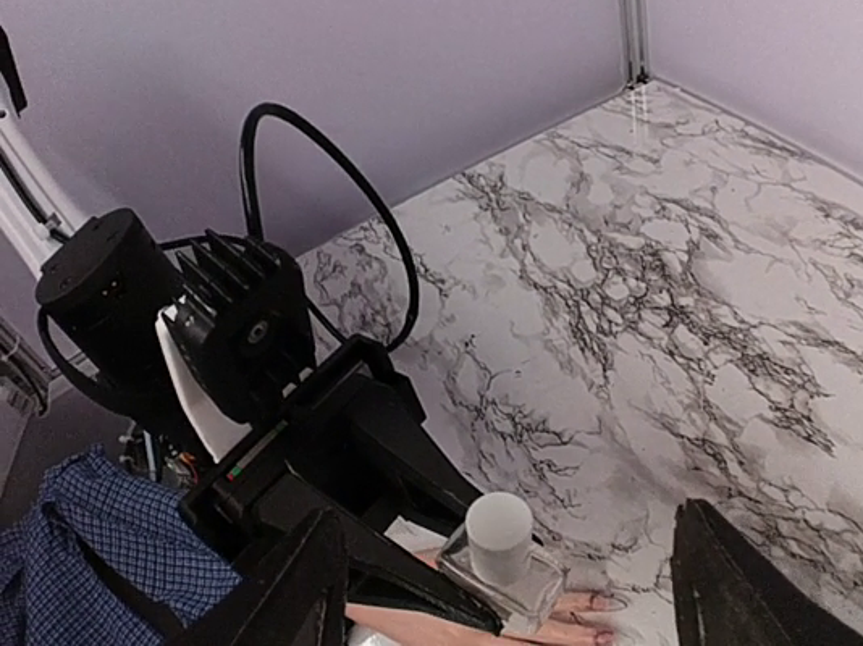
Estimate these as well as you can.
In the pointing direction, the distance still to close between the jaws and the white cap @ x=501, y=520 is 0.7 inches.
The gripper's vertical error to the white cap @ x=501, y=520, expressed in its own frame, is 0.8 inches down.
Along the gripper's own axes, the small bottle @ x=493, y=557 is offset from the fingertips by 0.1 inches to the left, 1.2 inches down and 0.6 inches forward.
